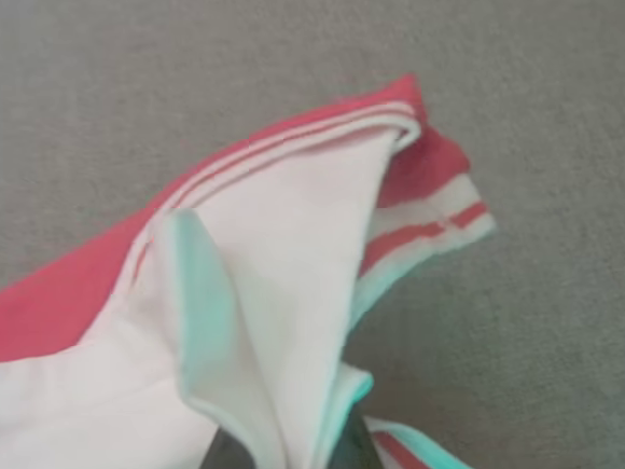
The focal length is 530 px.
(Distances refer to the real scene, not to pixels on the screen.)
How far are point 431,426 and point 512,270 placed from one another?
5.9 centimetres

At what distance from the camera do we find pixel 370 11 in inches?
9.22

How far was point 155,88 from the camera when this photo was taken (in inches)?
8.85

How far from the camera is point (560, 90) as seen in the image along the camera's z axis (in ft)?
0.694

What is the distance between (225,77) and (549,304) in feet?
0.487

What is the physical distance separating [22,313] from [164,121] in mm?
91

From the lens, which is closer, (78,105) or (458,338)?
(458,338)

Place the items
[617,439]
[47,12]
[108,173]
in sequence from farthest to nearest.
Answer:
1. [47,12]
2. [108,173]
3. [617,439]

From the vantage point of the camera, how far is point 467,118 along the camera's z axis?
20.8cm

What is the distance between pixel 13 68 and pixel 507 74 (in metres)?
0.206

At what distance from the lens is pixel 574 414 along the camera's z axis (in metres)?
0.161

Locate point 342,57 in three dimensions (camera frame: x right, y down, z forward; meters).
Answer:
(0.011, -0.068, 0.224)

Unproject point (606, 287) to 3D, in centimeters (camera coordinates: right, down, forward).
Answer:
(9.6, 1.8, 17.7)

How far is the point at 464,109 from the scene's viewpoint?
0.690 ft

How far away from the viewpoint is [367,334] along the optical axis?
0.175 meters

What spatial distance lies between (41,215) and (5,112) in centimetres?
5.6

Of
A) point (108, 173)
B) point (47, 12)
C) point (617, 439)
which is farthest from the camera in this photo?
point (47, 12)

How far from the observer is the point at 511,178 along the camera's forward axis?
7.71 inches

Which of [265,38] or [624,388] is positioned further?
[265,38]

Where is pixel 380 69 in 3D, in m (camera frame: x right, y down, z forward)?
(0.026, -0.062, 0.221)

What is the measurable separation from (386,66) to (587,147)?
8.0 cm

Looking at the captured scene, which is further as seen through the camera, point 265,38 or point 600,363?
point 265,38

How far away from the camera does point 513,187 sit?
19.5 cm
